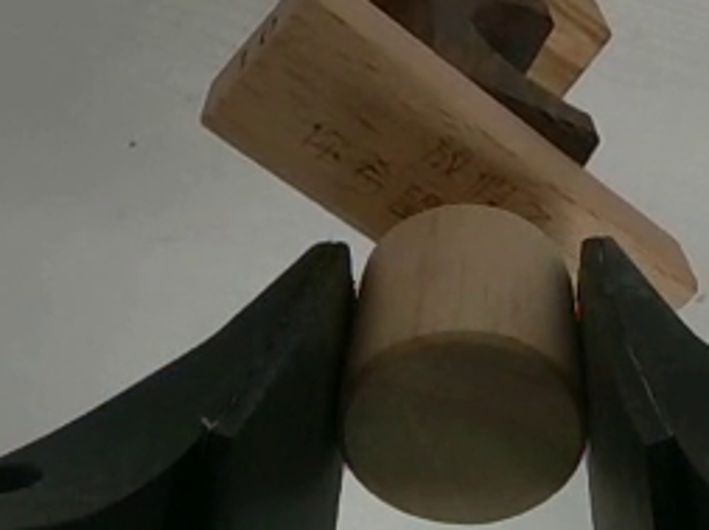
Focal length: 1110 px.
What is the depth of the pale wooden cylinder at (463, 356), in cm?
13.7
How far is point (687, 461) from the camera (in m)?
0.075
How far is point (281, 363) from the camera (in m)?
0.101
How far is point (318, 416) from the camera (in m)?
0.116
